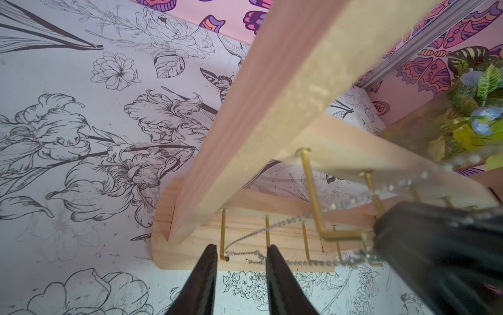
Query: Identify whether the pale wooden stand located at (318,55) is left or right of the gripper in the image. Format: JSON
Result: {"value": "right"}
